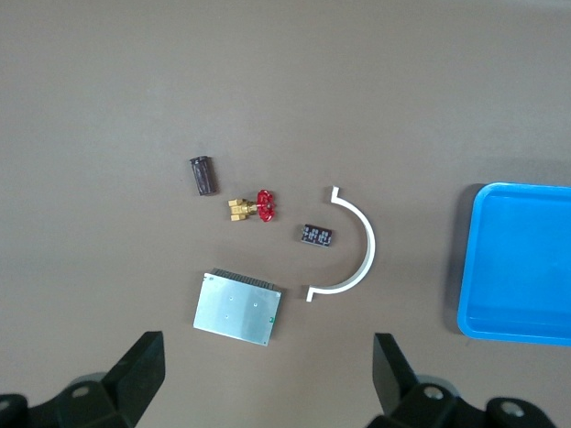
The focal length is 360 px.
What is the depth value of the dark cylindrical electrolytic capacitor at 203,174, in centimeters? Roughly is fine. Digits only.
57
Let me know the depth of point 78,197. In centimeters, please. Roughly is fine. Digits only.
61
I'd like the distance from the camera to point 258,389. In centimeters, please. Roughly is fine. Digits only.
64
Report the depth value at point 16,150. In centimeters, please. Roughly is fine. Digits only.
61
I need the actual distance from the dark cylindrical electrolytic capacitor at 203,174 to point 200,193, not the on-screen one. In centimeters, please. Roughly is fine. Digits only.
3
